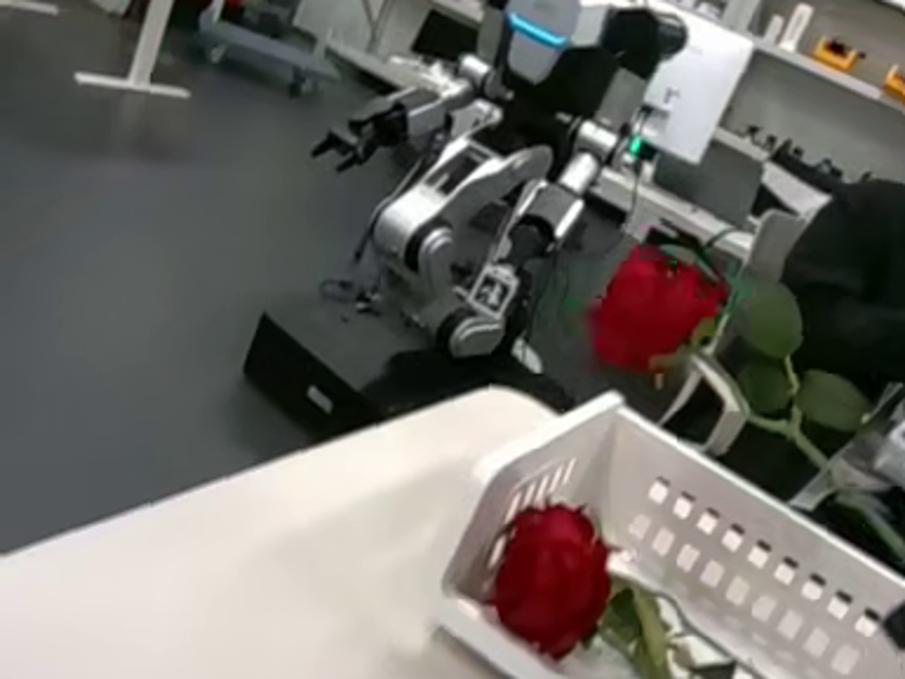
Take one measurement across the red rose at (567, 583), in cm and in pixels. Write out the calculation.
Actual size: about 7.6 cm
Opposite edges: (498, 568), (608, 593)
Apparent size = sqrt((608 - 498)^2 + (593 - 568)^2) = 113 px
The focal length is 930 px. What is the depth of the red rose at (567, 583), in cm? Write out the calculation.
Depth = focal length * actual size / apparent size = 930 * 7.6 / 113 = 62.5 cm
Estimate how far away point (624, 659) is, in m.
0.666
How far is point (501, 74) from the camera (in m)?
2.229
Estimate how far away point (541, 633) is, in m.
0.579
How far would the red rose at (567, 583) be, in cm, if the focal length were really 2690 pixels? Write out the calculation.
Depth = focal length * actual size / apparent size = 2690 * 7.6 / 113 = 180.9 cm
